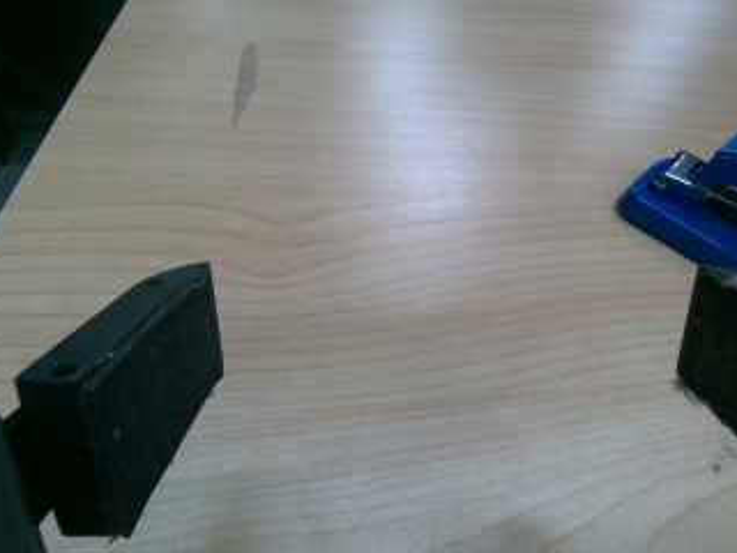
Measured from the camera, the closer of the point at (376, 494) and the point at (19, 224) is the point at (376, 494).
Measured from the camera, the closer of the point at (153, 24) and the point at (123, 390) is the point at (123, 390).
Measured from the camera, the closer of the point at (240, 40) and the point at (275, 137) is the point at (275, 137).
In this image, the depth of the point at (201, 109) is roughly 22.8 centimeters.
The Euclidean distance from the point at (275, 137) to the point at (19, 224) measures 9.8 centimeters.
